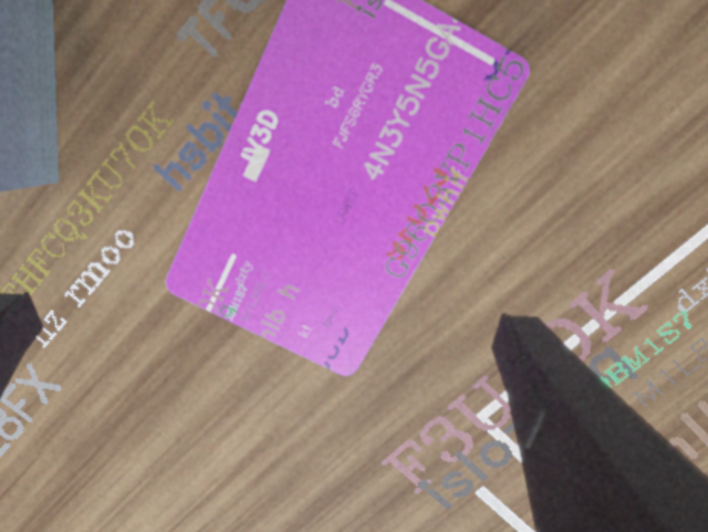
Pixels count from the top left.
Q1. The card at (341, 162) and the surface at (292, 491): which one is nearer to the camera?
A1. Pretty sure it's the card at (341, 162).

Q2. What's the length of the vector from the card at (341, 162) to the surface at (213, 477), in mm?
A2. Looks like 95 millimeters.

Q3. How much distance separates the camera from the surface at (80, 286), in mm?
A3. It's about 120 millimeters away.

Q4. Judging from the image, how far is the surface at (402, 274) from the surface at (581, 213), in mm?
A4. That's roughly 44 millimeters.

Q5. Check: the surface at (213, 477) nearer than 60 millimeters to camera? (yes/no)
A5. No

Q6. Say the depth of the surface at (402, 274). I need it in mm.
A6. 120 millimeters, roughly.

